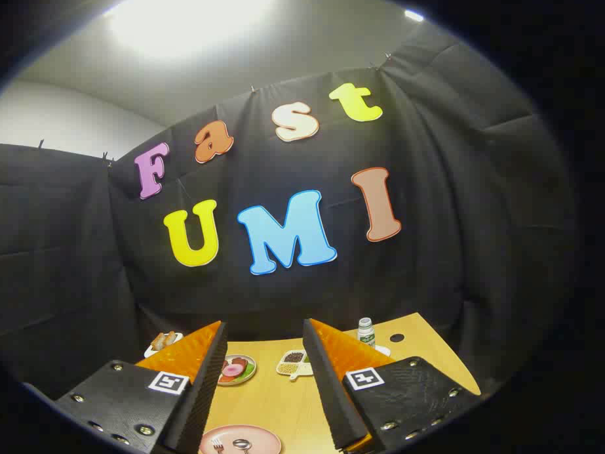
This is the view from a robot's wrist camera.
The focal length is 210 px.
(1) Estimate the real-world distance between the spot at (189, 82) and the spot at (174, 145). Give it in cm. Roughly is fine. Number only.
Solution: 180
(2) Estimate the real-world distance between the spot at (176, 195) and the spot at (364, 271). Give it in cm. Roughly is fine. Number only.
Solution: 98
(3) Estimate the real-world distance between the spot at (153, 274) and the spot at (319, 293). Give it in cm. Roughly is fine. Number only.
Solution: 87
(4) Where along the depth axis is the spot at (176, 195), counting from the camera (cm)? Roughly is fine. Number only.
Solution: 95
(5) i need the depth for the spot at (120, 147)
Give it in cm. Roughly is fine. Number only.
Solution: 166
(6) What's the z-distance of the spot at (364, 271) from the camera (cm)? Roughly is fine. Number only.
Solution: 84
